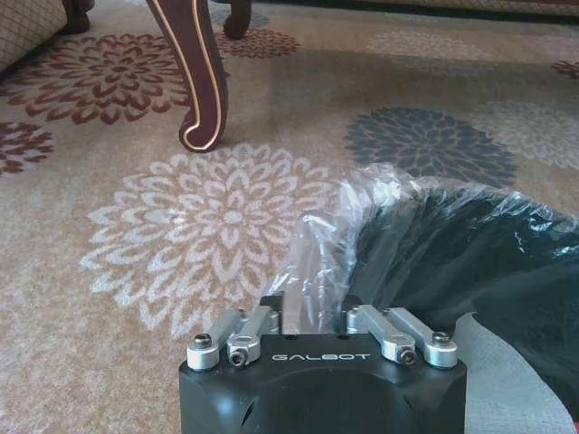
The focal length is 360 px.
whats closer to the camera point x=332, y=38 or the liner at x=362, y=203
The liner at x=362, y=203.
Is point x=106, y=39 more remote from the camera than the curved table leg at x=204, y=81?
Yes.
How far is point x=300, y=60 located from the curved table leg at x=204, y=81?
596 mm.
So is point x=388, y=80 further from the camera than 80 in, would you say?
No.
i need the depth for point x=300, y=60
1134 mm.
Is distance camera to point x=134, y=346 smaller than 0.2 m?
No.
